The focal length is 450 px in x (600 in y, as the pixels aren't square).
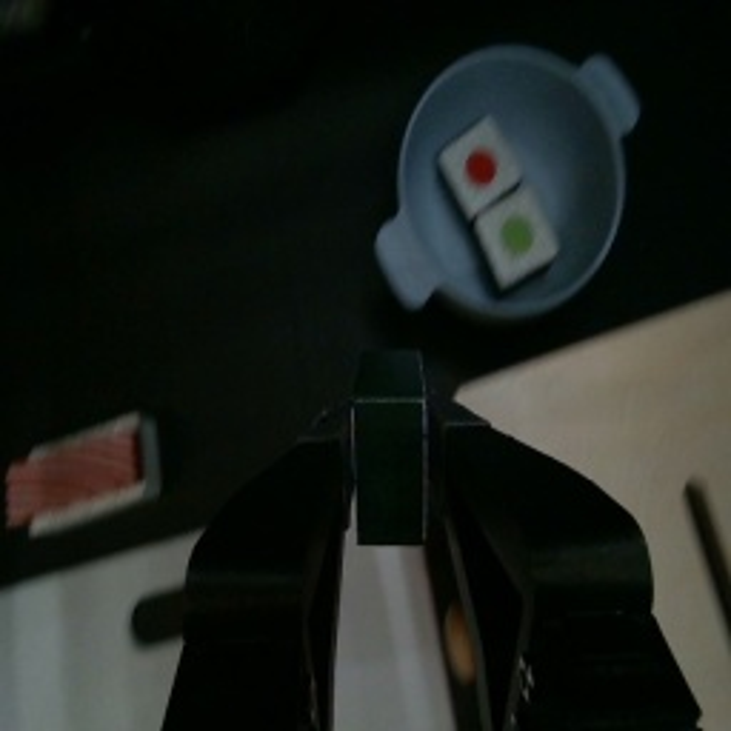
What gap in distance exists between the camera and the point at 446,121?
281mm

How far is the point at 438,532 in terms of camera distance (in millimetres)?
260

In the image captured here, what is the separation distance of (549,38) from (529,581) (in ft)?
1.13

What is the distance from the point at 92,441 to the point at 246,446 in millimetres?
88

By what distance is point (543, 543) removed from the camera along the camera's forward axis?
72 millimetres

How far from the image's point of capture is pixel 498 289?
0.28 meters

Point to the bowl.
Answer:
(429, 258)

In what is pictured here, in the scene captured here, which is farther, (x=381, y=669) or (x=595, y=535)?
(x=381, y=669)

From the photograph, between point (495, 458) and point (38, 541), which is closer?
point (495, 458)

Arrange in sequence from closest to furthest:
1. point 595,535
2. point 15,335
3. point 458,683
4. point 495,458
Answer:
point 595,535 < point 495,458 < point 458,683 < point 15,335

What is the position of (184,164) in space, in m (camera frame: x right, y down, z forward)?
(-0.133, -0.108, 0.322)

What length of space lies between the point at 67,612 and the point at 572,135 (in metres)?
0.37

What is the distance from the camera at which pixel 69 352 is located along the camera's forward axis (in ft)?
0.97

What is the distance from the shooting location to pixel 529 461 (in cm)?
9.5

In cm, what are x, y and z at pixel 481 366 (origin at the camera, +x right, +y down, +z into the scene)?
(7.0, 0.2, 27.9)

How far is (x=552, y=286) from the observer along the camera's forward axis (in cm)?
26.5

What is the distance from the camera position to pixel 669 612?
0.24 metres

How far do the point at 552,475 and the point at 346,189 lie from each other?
251 millimetres
